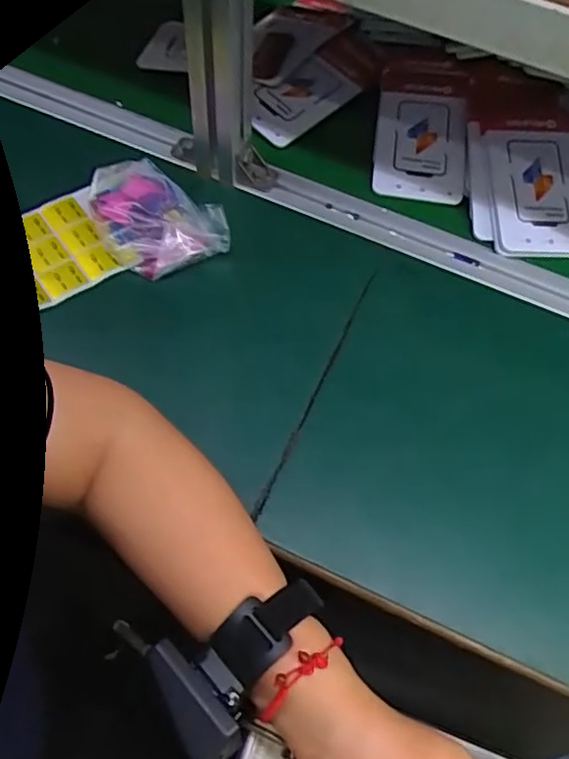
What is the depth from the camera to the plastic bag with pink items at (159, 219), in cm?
53.0
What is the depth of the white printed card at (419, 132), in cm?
59.9
